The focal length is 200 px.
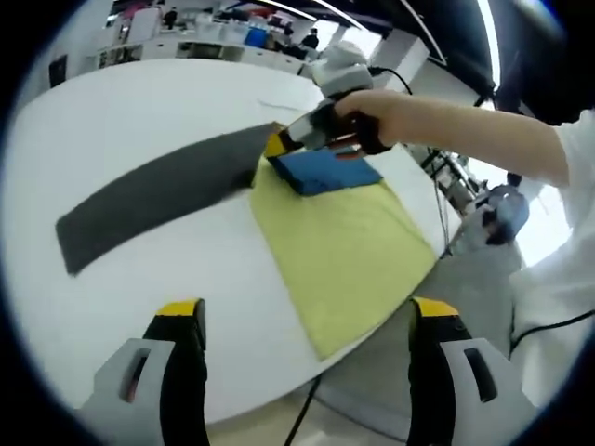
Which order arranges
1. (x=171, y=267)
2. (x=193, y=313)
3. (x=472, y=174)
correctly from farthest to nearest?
(x=472, y=174) → (x=171, y=267) → (x=193, y=313)

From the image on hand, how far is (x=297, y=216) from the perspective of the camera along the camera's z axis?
27.5cm

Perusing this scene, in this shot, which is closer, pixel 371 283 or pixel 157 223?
pixel 157 223

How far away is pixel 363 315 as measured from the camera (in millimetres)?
221

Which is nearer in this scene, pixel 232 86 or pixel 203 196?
pixel 203 196

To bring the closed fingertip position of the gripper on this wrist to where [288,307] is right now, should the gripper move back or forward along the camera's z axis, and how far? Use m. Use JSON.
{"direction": "forward", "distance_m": 0.069}

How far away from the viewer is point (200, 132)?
0.30m

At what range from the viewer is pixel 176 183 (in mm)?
219

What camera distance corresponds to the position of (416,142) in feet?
0.61

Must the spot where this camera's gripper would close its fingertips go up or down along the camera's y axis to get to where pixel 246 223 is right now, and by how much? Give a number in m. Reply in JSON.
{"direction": "up", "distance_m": 0.043}

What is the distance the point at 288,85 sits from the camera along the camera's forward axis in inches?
29.35

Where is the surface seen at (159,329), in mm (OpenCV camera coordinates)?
(-67, 52, 61)

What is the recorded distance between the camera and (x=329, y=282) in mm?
233

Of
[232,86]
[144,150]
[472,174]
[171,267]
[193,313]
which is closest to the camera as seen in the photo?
[193,313]

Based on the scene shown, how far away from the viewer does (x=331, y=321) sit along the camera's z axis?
0.658 feet

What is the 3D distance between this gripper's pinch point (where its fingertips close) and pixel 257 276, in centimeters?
9.2

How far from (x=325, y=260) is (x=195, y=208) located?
0.580 ft

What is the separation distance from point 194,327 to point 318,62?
285mm

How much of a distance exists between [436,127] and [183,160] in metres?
0.33

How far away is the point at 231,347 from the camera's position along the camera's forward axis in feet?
0.47

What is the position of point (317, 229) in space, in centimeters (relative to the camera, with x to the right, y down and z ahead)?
(1.7, 1.6, 27.9)

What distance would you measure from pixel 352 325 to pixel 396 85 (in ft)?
15.98

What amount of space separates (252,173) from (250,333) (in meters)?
0.22

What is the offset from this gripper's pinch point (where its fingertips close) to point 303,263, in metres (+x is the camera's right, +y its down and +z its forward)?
(0.000, 0.005, 0.110)

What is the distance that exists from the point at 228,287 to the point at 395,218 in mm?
356

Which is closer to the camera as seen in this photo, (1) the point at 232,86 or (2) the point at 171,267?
(2) the point at 171,267

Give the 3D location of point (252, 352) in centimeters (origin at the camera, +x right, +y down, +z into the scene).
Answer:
(-5.0, 12.6, 14.8)
